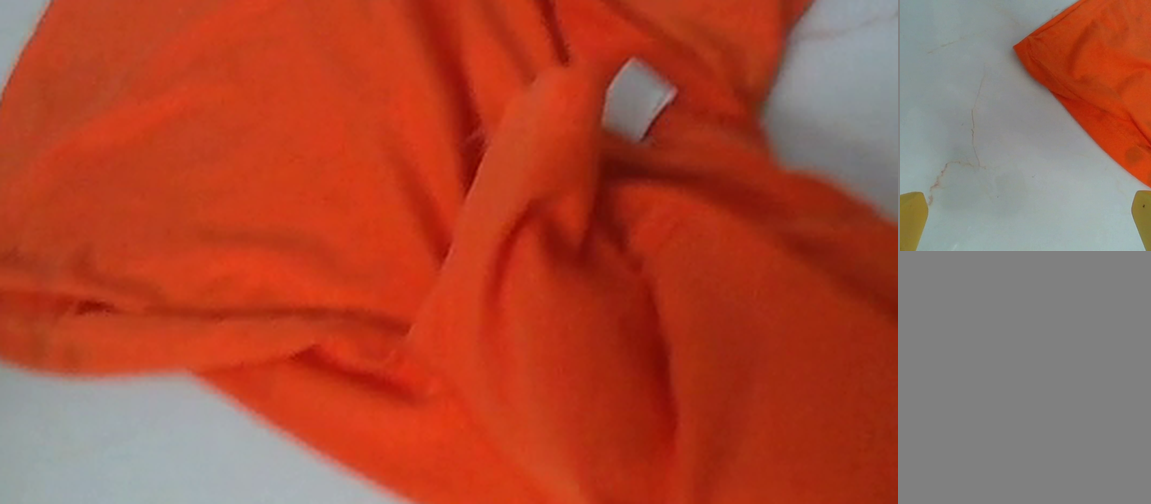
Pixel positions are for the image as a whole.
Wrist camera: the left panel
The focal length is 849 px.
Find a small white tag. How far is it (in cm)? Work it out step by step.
Location: (636, 100)
Opposite edges: (613, 128), (654, 74)
Size in pixels = sqrt((654 - 613)^2 + (128 - 74)^2) = 68 px
True size ≈ 2.0 cm
Depth = focal length * true size / size in pixels = 849 * 2.0 / 68 = 25.0 cm
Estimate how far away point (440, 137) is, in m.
0.300
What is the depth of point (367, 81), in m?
0.341
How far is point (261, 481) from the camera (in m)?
0.304
